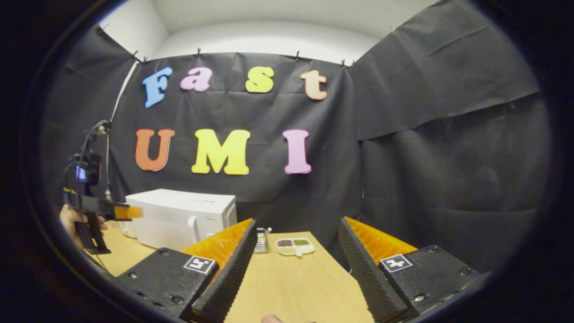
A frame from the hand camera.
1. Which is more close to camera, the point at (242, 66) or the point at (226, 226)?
the point at (226, 226)
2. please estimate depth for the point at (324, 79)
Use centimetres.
108.5cm
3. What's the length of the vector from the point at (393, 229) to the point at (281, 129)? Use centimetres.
91.3cm
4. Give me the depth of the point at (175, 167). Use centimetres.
89.0cm
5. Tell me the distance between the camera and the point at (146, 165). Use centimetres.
82.1cm
